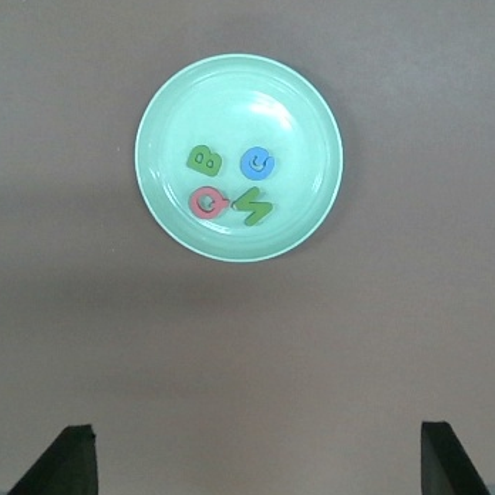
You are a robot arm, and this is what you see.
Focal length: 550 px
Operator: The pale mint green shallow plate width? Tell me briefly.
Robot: Approximately 199 mm.
